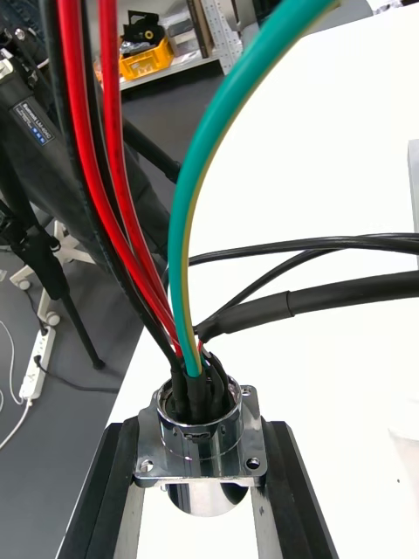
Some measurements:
Q1. Which is nearer to us in this shot, the point at (x=351, y=352) or the point at (x=54, y=406)?
A1. That's the point at (x=351, y=352).

Q2. The point at (x=191, y=86): less than 4 m from camera?
A2. Yes

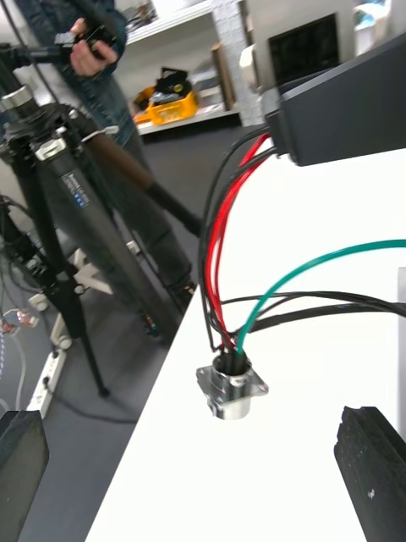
Q3. Which is nearer to us in this shot, the point at (x=379, y=515) or the point at (x=171, y=145)?
A3. That's the point at (x=379, y=515).

Q4. The point at (x=314, y=336): less than 0.6 m from camera?
A4. Yes

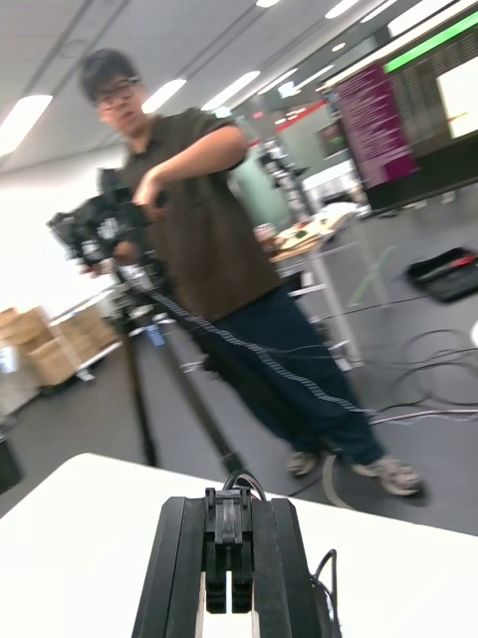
Q5. Which is nearer to us in this shot, the point at (x=462, y=371) or the point at (x=235, y=197)?
A5. That's the point at (x=235, y=197).

Q6. The point at (x=177, y=312): less than 0.53 m from camera?
A6. No

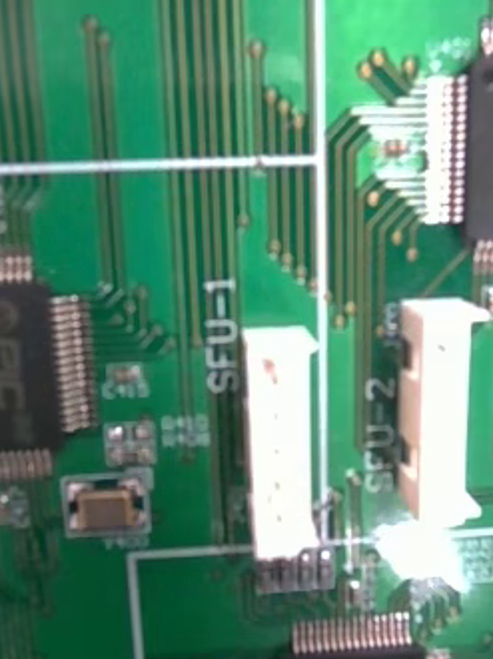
Q7. The point at (x=28, y=356): less than 0.1 m from camera?
A7. Yes

